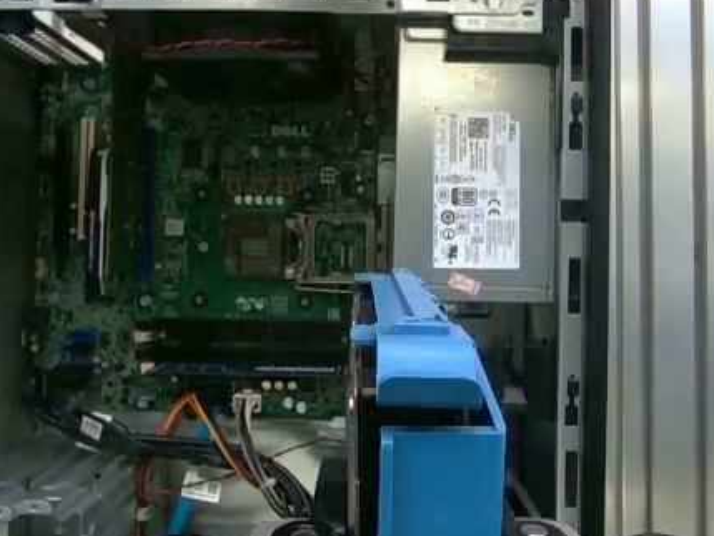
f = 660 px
What distance separates the spot at pixel (558, 287) from the spot at pixel (42, 406) (centimetres)?
Answer: roughly 33.0 centimeters
Which of the spot at pixel (558, 287) and the spot at pixel (87, 310) is at the greater distance from the camera?
Answer: the spot at pixel (87, 310)
How far away from the viewer does the spot at pixel (253, 302) sit (centimetres)?
Answer: roughly 47.0 centimeters
What distance separates the spot at pixel (87, 310) from the spot at pixel (82, 148) (centimetres)?
Answer: roughly 11.4 centimeters
Please estimate how far the spot at pixel (197, 92) lies from the spot at pixel (450, 80). In centimetres, please.
Answer: roughly 16.0 centimeters
Depth check: which is nearer the camera, the spot at pixel (450, 80) or the spot at pixel (42, 406)?
Answer: the spot at pixel (450, 80)
